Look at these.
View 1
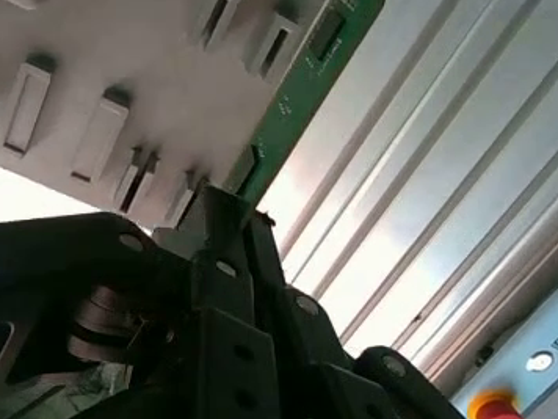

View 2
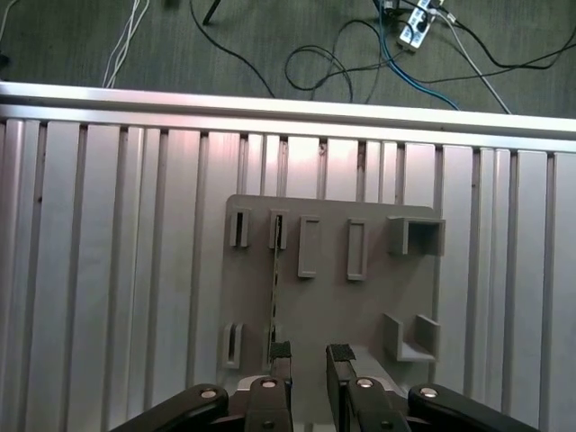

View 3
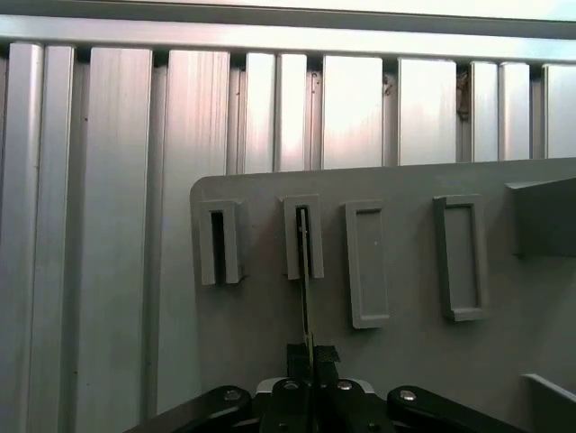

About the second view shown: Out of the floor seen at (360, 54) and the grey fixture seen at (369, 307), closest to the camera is the grey fixture.
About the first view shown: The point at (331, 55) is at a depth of 0.164 metres.
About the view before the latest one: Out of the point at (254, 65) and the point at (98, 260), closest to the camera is the point at (98, 260).
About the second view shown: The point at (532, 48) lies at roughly 1.256 metres from the camera.
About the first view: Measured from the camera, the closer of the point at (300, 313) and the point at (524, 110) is the point at (300, 313).
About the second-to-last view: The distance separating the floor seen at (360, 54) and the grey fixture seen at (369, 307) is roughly 1.104 metres.
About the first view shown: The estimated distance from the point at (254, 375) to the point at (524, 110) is 0.359 metres.
